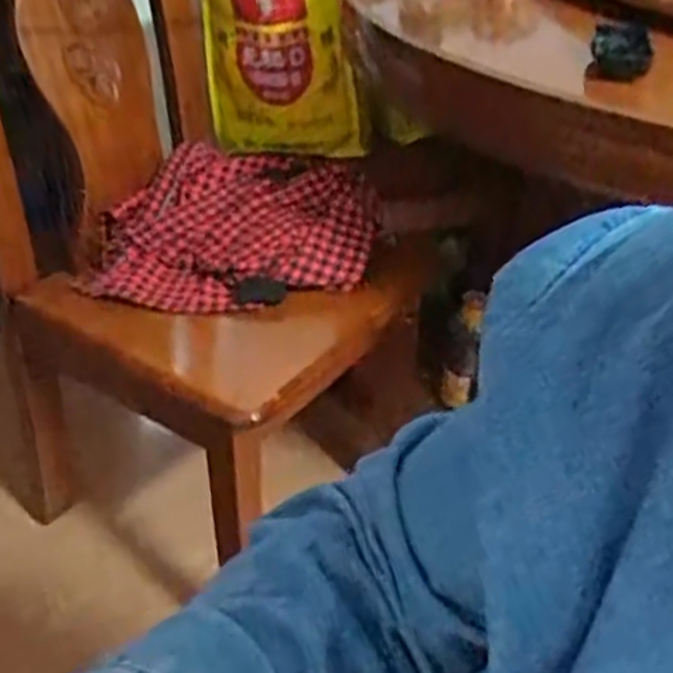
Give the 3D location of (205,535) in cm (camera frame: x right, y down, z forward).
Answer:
(-22.0, 33.4, 144.4)

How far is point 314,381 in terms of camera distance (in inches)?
38.42

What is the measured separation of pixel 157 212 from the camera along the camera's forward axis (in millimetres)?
1148

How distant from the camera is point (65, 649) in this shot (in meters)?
1.259

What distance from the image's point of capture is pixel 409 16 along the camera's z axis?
112.1cm

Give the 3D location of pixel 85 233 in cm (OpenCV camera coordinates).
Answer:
(-33.0, -13.5, 111.8)

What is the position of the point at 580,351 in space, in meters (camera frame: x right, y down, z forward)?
(0.071, 0.004, 0.249)

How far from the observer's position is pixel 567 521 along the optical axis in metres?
0.242

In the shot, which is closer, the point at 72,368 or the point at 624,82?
the point at 624,82

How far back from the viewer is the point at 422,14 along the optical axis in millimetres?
1142

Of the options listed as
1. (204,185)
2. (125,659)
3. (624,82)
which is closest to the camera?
(125,659)

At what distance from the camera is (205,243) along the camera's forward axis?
1114 millimetres

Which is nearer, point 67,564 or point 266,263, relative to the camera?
point 266,263

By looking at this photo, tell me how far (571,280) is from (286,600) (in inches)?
6.55

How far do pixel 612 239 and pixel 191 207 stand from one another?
935 millimetres

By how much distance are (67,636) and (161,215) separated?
2.095 ft

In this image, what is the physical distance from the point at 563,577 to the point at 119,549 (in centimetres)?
124.4

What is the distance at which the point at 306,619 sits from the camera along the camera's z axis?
0.332 m

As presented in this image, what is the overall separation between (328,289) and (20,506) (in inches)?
27.19

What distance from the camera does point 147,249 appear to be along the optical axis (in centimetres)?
112.3

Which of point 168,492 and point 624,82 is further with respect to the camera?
point 168,492

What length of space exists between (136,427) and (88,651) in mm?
339

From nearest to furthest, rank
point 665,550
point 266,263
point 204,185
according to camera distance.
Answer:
1. point 665,550
2. point 266,263
3. point 204,185
